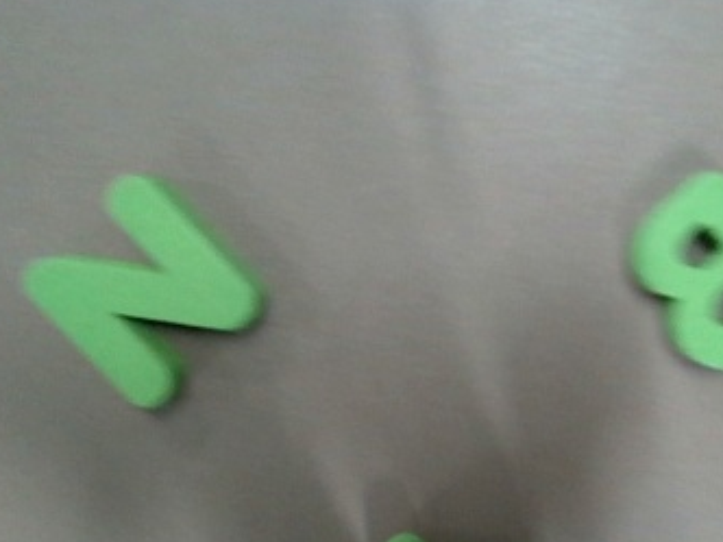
What's the camera's distance to the surface at x=403, y=490? Reply in plain English.
The camera is 15.6 cm from the surface at x=403, y=490.
If I'm looking through this camera, how far away is the surface at x=582, y=360? Reply in plain English.
That's 15.0 cm.
Estimate how far the surface at x=264, y=38 lies from the surface at x=460, y=451 in the physical scene. Reply in plain English.
Best guess: 8.1 cm.
Straight-line distance, the surface at x=721, y=127 to the surface at x=403, y=490? Reply in plain English.
I'd say 8.8 cm.
What distance separates the surface at x=460, y=451 from the camera? Reply in plain English.
That's 15.4 cm.
Tell me the distance from the viewpoint to the surface at x=64, y=408. Reply in plain English.
The camera is 16.4 cm from the surface at x=64, y=408.
What distance is the surface at x=3, y=44 from the camera at? Reply in plain English.
16.2 cm.
Kindly provide the distance between the surface at x=3, y=44 and the surface at x=582, y=360. Reply in plain English.
roughly 11.5 cm
